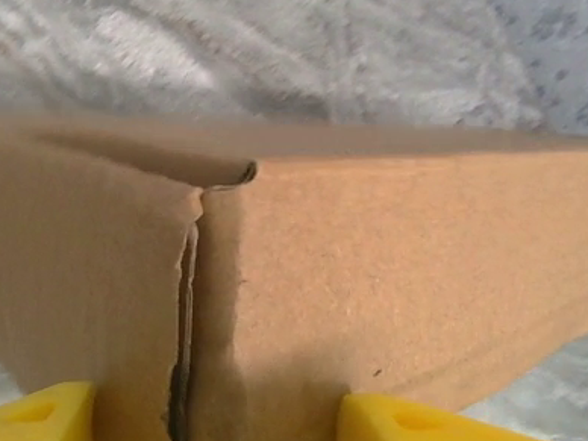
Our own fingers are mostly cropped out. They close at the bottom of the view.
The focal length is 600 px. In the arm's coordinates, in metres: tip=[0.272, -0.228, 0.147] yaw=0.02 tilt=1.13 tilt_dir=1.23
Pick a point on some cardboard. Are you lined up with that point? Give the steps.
Cardboard: at (235, 276)
Spot straight below the gripper: (226, 421)
Offset right in the image ≈ -0.014 m
Offset up in the image ≈ 0.013 m
Image right, in the arm's axes = (cos(yaw), sin(yaw)) = (cos(0.02), sin(0.02)) = (1.000, 0.020)
Image up, in the arm's axes = (-sin(yaw), cos(yaw)) = (-0.020, 1.000)
Move = offset right × image right + offset up × image up = -0.014 × (1.000, 0.020) + 0.013 × (-0.020, 1.000) = (-0.014, 0.013) m
Goal = tip + move = (0.272, -0.228) + (-0.014, 0.013) = (0.258, -0.215) m
Distance to move = √((-0.014)² + 0.013²) = 0.019 m
Lined up (within 0.02 m)? 0.019 < 0.02, so yes
